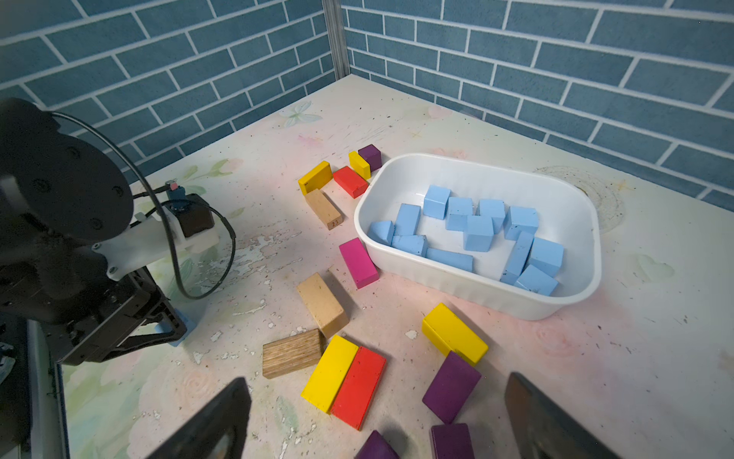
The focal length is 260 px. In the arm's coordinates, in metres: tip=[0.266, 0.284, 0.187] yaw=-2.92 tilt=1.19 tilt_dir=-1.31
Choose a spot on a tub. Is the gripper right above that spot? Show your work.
Tub: at (476, 296)
Going straight down, the gripper lands at: (389, 441)
Error right in the picture ≈ 0.096 m
Error up in the picture ≈ 0.113 m
Picture right, in the arm's axes = (cos(yaw), sin(yaw)) = (cos(-2.92), sin(-2.92)) = (-0.976, -0.220)
Picture up, in the arm's axes = (-sin(yaw), cos(yaw)) = (0.220, -0.976)
Move = error right · picture right + error up · picture up = 0.096 · (-0.976, -0.220) + 0.113 · (0.220, -0.976) = (-0.069, -0.131) m
Target = tip + move = (0.266, 0.284) + (-0.069, -0.131) = (0.197, 0.153) m
Distance to move = √((-0.069)² + (-0.131)²) = 0.148 m
Lined up (within 0.02 m)? 0.148 ≥ 0.02, so no
